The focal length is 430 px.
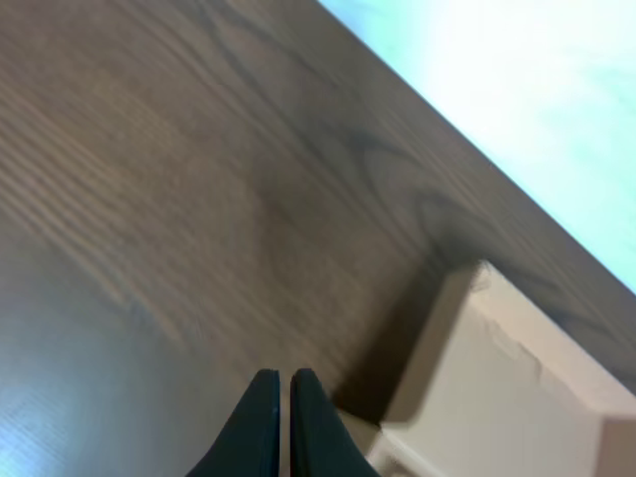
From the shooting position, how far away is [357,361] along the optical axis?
1.296 ft

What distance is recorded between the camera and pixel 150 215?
1.137 ft

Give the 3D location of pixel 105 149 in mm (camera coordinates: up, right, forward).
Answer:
(74, -176, 341)

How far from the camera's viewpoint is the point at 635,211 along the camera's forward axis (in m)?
0.47

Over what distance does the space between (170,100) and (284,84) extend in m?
0.11

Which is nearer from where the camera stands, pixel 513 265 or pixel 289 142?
pixel 289 142

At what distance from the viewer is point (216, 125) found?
382 mm

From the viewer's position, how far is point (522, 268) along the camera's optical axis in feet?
1.60

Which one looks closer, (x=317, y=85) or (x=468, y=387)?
(x=468, y=387)

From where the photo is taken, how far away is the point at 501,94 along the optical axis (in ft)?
1.44

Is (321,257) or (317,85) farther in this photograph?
(317,85)

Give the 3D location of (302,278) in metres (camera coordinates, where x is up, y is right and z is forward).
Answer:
(-0.036, -0.015, 0.389)

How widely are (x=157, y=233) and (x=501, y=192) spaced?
37.1 cm

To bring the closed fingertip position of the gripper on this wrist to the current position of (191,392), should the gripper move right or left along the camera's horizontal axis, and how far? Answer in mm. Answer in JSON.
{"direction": "left", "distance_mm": 93}

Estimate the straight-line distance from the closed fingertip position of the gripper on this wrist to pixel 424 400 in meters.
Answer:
0.23

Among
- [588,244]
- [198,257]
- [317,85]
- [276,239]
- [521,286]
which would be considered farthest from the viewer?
[588,244]

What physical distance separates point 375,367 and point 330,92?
27.1cm

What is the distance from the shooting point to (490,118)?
464mm

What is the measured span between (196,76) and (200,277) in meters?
0.18

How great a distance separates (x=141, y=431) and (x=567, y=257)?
0.48m

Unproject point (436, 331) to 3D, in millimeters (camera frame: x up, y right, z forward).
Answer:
(-69, 86, 325)

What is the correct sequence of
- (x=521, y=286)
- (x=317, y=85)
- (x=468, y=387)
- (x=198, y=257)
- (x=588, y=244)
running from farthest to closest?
1. (x=588, y=244)
2. (x=521, y=286)
3. (x=317, y=85)
4. (x=198, y=257)
5. (x=468, y=387)

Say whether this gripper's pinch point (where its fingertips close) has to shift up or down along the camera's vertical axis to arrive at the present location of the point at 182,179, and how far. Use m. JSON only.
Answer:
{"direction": "up", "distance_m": 0.084}

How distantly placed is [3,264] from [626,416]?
50.5 centimetres

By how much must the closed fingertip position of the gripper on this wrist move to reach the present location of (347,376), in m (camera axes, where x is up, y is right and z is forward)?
(-0.090, 0.035, 0.294)

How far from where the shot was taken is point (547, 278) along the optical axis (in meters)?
0.50

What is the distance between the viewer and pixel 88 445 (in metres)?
0.30
